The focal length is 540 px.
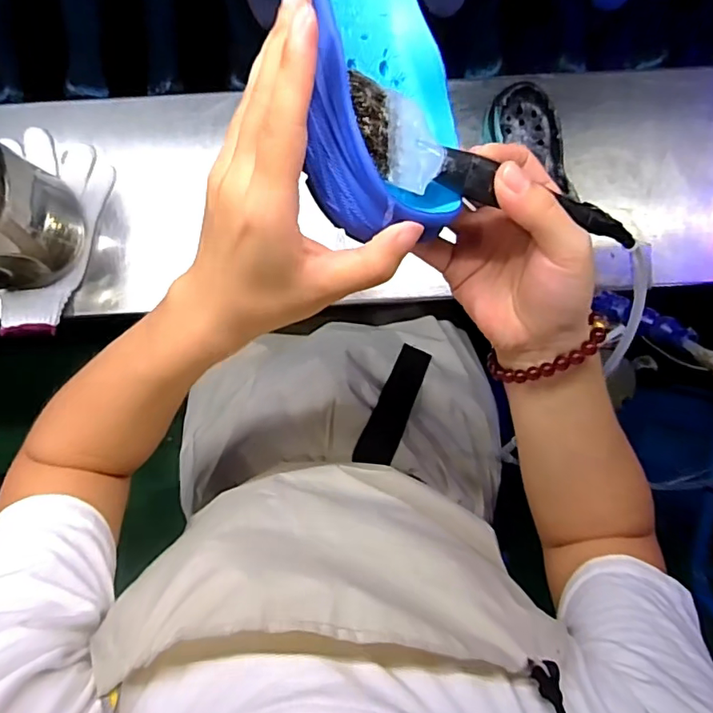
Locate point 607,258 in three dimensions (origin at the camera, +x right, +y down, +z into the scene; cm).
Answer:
(27.7, -10.9, 59.6)

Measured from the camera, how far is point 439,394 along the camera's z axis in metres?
0.539

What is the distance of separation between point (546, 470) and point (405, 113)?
0.776ft

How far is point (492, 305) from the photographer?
29.2 centimetres

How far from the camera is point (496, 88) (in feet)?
1.880

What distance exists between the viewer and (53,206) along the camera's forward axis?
1.780ft

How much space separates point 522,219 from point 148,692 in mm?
256

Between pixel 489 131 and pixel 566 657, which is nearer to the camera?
pixel 566 657

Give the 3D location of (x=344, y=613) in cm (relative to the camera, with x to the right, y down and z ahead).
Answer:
(-0.5, 10.7, 22.6)

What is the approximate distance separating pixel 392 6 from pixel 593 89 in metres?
0.437

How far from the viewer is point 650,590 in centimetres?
30.0

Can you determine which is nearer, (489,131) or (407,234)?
(407,234)

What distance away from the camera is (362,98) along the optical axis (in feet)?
0.722

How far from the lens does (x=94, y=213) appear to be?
1.850 feet

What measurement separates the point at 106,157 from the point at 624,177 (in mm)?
560

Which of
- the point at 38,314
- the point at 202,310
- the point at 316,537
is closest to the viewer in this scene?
the point at 202,310

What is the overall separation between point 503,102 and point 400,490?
0.408 m

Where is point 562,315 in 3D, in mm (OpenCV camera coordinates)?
(103, -20, 269)

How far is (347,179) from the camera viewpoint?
0.744 feet

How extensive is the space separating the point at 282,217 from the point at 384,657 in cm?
19.1

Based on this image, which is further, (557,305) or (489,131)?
(489,131)

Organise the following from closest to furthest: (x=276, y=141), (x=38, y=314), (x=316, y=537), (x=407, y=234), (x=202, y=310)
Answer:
1. (x=276, y=141)
2. (x=407, y=234)
3. (x=202, y=310)
4. (x=316, y=537)
5. (x=38, y=314)

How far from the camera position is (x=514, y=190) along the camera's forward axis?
0.243m
